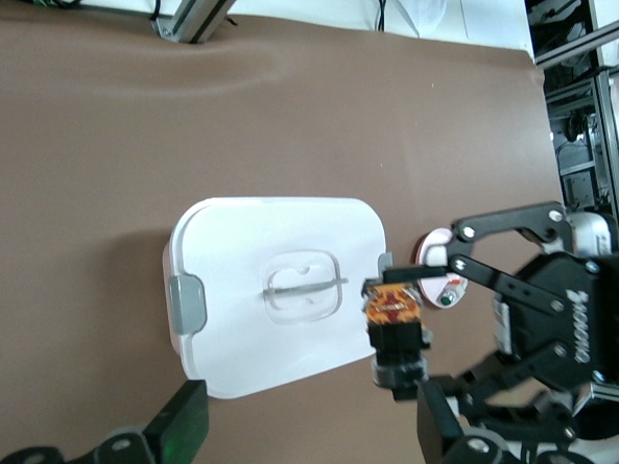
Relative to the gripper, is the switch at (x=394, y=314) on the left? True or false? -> false
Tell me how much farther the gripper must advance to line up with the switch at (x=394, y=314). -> about 7.1 centimetres
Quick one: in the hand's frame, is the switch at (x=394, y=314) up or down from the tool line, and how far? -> up 2.2 centimetres
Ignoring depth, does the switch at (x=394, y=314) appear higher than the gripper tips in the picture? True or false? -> true
